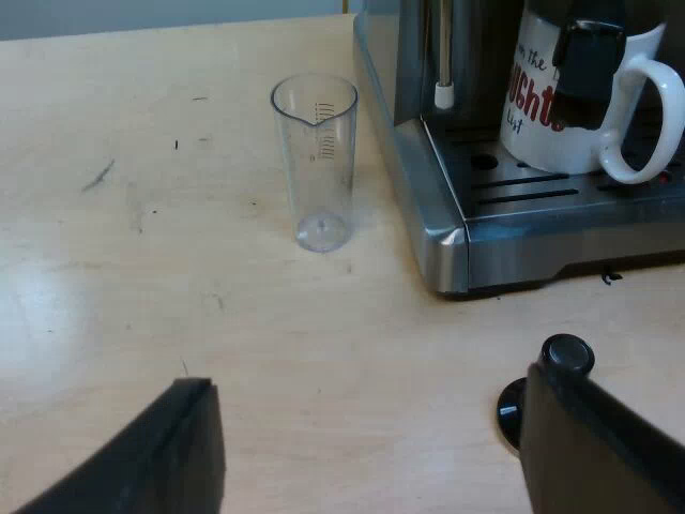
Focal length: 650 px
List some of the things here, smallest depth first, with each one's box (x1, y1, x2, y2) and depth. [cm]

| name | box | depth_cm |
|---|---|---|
| black coffee tamper | [497, 334, 595, 450] | 31.1 |
| clear plastic measuring cup | [271, 74, 359, 253] | 40.6 |
| white mug | [500, 10, 685, 184] | 41.2 |
| silver espresso machine | [354, 0, 685, 296] | 44.0 |

